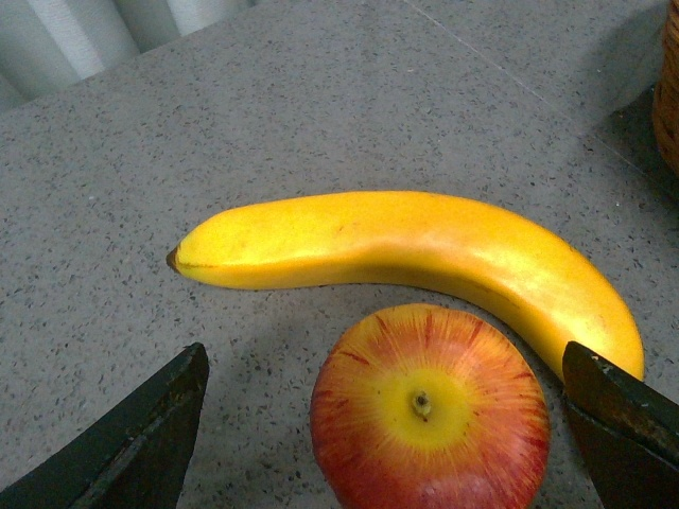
After spinning the image half a turn, is the banana on the left-hand side?
yes

If I flick the banana sideways toward whichever left-or-right border of the image is closest, does it go right or left?
right

